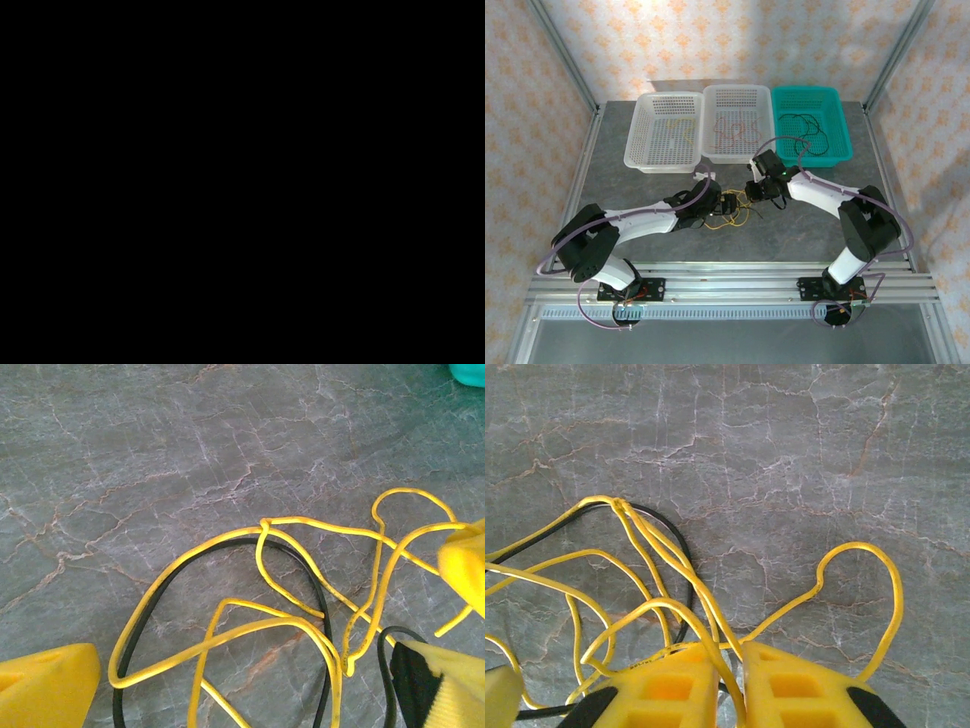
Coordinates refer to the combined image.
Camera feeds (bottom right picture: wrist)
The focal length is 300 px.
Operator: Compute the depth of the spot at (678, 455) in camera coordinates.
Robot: About 15.1 cm.
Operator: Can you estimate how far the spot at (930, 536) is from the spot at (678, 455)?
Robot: About 12.0 cm.
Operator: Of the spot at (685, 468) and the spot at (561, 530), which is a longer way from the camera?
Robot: The spot at (561, 530).
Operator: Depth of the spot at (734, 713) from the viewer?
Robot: About 14.7 cm.
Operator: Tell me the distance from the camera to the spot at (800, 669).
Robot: About 7.2 cm.
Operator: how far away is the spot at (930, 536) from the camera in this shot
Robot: About 11.9 cm.
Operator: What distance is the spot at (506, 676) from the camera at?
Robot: About 8.7 cm.
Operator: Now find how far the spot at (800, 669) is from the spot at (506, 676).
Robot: About 8.5 cm.
